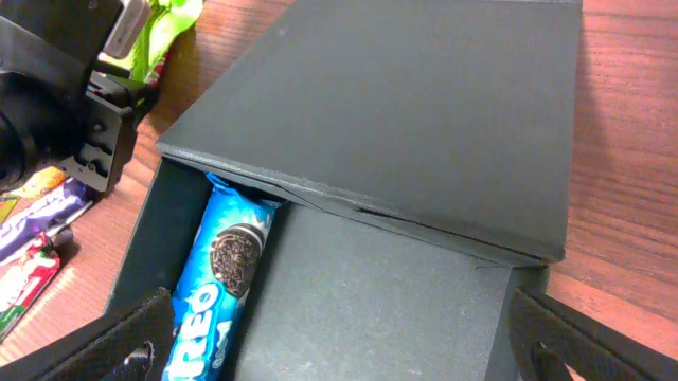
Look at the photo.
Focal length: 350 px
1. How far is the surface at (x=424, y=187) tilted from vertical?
63 deg
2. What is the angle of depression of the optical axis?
68 deg
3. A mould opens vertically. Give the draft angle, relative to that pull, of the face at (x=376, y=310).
89 deg
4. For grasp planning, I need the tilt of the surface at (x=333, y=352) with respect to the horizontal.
0 deg
